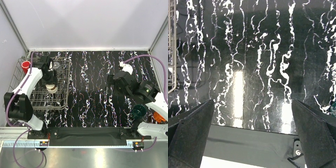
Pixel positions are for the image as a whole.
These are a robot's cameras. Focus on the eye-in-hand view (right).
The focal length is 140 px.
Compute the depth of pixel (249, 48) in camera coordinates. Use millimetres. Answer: 412 millimetres.
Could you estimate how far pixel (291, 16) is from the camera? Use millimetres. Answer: 377 millimetres.
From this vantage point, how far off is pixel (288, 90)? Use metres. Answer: 0.395 metres.
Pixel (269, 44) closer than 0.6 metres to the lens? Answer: Yep.
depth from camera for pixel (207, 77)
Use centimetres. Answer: 45.4 centimetres.
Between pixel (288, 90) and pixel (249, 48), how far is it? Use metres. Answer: 0.168 metres.
